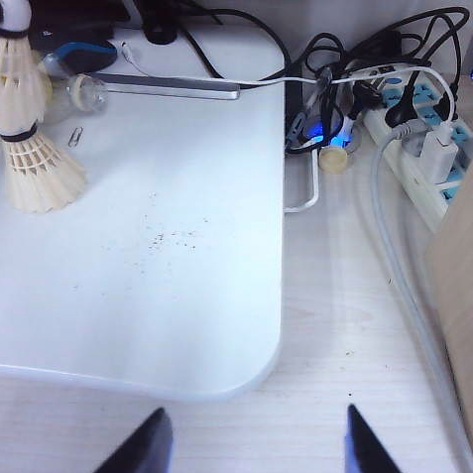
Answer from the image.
the shuttlecock located at column 46, row 180 less than 14 cm from the end effector fingertips
Reply YES or NO.
Answer: NO
